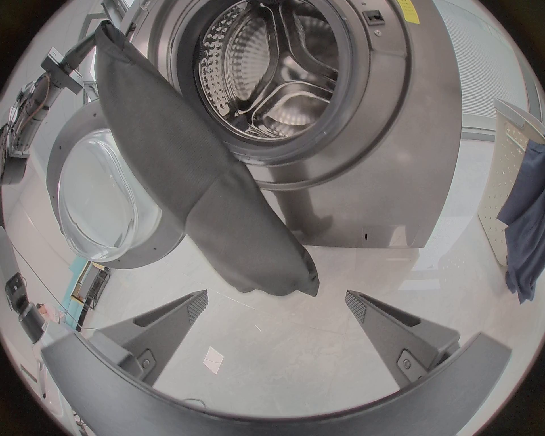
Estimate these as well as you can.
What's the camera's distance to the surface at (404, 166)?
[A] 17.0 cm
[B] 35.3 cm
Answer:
A
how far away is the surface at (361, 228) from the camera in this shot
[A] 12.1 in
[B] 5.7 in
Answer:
A
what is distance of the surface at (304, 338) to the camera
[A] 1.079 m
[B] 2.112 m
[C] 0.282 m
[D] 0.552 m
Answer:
C
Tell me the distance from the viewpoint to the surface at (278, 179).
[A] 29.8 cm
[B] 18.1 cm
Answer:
A
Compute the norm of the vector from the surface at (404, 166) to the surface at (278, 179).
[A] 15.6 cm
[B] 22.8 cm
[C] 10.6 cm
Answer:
B
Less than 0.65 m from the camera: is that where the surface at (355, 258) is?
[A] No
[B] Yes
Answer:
B
